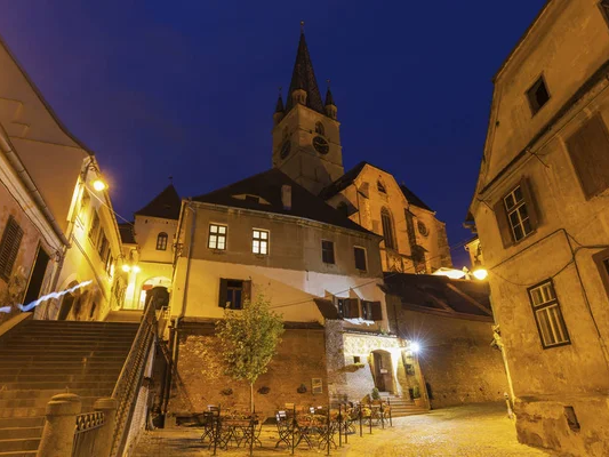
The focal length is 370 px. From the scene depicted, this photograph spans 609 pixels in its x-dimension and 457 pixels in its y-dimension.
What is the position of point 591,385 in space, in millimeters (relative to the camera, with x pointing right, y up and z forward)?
(6069, -3323, 7839)

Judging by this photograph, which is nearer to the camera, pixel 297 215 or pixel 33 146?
pixel 33 146

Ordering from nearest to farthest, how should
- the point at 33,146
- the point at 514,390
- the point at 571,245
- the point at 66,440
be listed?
the point at 66,440 < the point at 571,245 < the point at 514,390 < the point at 33,146

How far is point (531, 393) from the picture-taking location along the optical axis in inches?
372

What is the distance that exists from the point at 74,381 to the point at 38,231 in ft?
21.0

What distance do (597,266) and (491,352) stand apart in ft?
66.7

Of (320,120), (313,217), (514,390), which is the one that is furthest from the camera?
(320,120)

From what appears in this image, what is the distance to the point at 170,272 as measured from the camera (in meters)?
33.6

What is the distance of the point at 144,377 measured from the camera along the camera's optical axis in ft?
41.8

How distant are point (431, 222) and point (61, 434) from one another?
160 ft

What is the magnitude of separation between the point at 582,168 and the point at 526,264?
9.36ft

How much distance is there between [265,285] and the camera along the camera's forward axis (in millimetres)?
20145

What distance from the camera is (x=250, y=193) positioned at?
2349 centimetres

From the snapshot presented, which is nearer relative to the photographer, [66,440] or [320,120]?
[66,440]

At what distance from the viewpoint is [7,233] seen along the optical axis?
36.3 feet

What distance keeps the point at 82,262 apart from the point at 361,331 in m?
14.9

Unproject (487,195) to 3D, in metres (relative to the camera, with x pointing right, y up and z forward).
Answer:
(5.79, 1.03, 11.74)

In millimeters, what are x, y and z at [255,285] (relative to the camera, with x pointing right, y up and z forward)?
(-2641, -3037, 19942)

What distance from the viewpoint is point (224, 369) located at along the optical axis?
55.1 ft

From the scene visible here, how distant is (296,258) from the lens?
21.5m

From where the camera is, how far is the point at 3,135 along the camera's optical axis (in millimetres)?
10184

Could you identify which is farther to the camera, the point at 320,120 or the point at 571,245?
the point at 320,120

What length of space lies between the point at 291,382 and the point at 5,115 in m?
16.7
